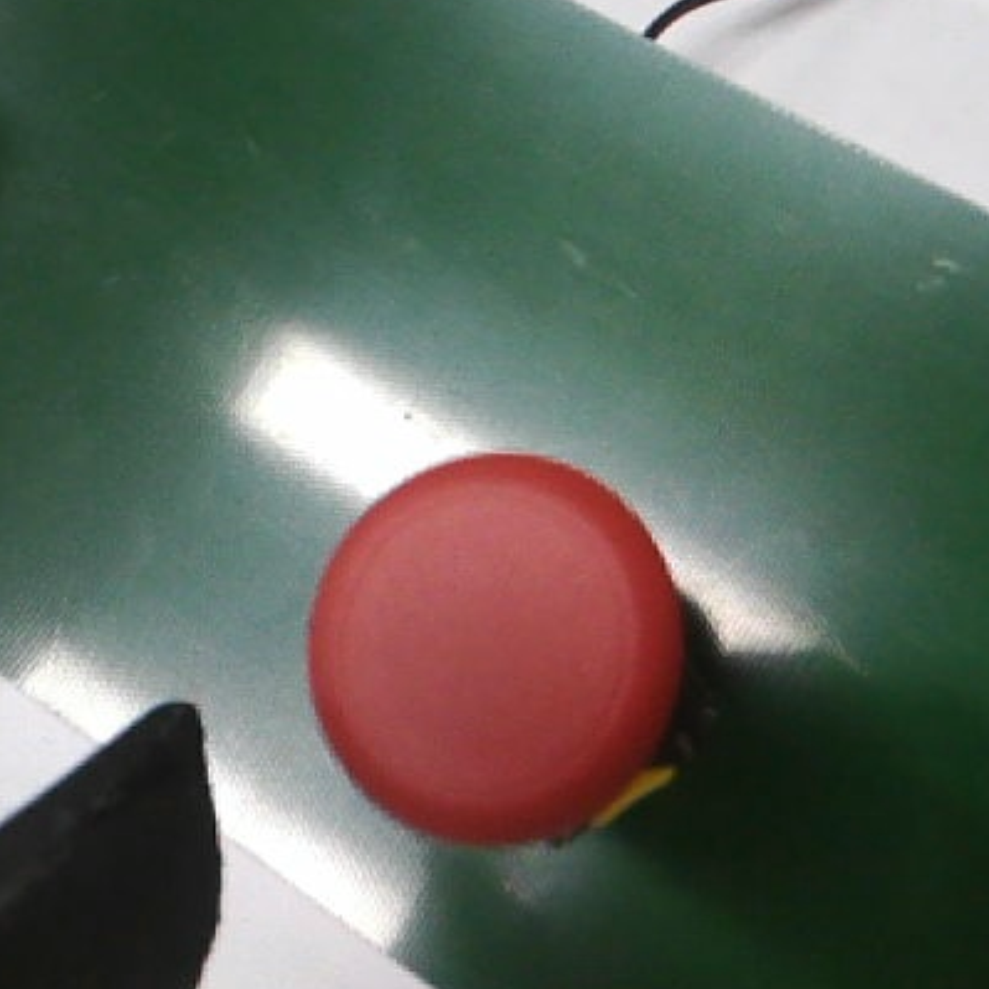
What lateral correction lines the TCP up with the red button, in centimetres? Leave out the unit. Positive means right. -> -1.3
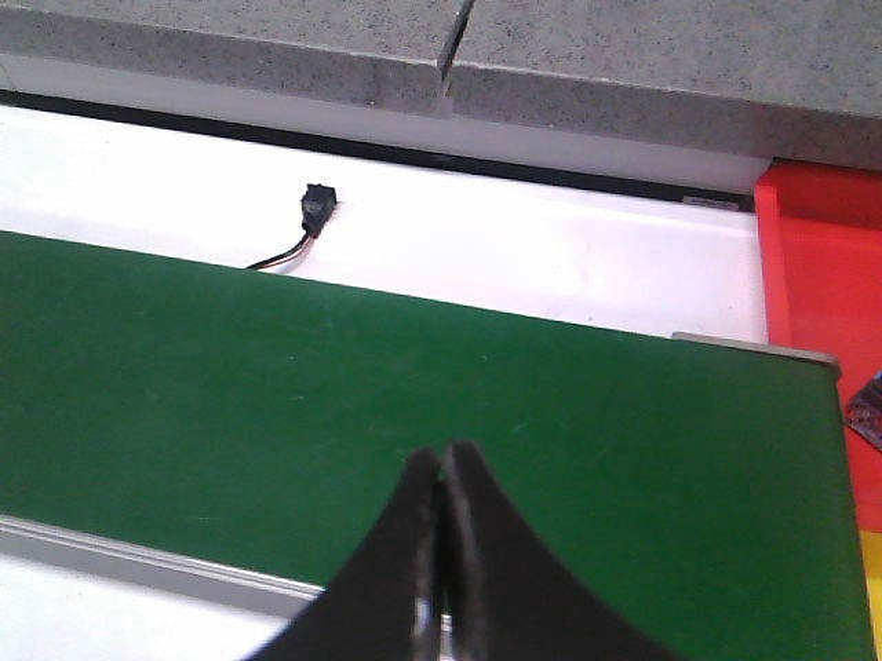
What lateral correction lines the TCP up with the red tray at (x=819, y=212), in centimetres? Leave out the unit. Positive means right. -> +25.5
